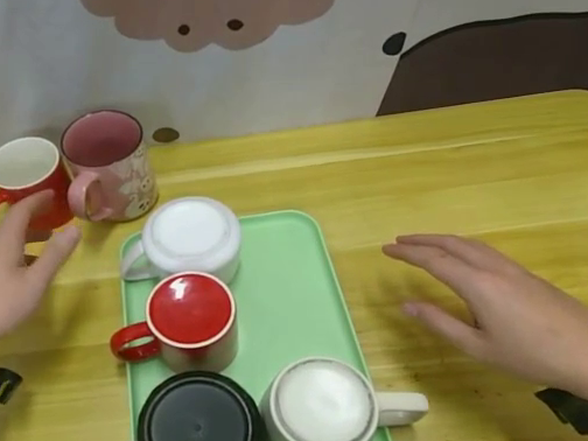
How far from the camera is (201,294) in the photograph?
1.473ft

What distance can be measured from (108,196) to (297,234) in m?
0.207

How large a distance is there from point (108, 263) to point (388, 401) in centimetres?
31.7

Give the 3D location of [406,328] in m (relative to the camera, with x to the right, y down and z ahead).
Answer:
(0.105, 0.115, 0.559)

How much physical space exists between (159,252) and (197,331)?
9.8 cm

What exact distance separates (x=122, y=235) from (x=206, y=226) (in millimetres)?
144

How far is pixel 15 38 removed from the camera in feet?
1.586

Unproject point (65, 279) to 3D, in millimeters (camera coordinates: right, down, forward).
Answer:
(-244, 71, 556)

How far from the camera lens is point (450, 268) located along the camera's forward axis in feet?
1.410

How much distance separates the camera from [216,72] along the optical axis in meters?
0.588

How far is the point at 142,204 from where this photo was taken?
0.593 meters

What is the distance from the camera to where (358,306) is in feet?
1.881

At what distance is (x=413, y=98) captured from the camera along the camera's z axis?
2.369 feet

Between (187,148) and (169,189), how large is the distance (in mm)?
72

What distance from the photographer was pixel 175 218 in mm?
511

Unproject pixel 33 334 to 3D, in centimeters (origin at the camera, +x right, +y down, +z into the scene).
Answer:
(-26.3, 13.0, 52.1)

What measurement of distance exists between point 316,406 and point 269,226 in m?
0.254

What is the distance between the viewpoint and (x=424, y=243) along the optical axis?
45.5cm
